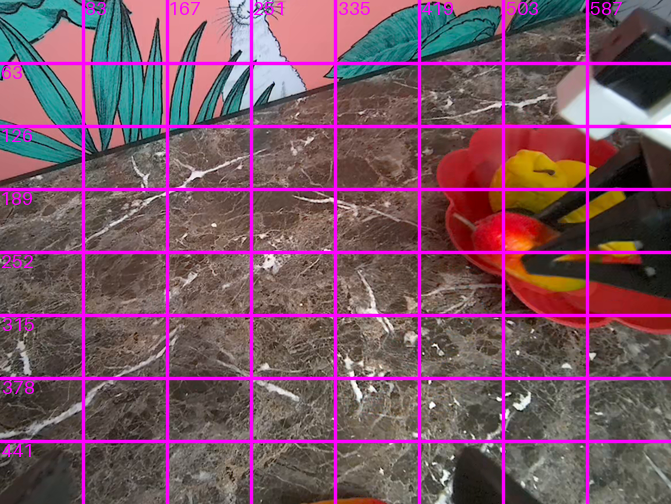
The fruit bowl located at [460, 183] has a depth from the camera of 0.464 m.
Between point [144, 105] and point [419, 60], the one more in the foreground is point [144, 105].
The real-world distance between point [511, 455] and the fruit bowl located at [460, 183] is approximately 0.253 m.
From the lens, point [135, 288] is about 0.397 m away.
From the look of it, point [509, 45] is 0.737 m from the camera.
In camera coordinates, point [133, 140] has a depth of 0.526 m.
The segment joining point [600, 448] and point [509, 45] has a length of 0.616 m.
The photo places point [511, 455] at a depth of 0.355 m.
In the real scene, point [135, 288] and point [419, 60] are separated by 0.574 m, point to point.
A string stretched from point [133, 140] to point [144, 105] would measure 0.055 m.
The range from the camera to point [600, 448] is 0.369 m.
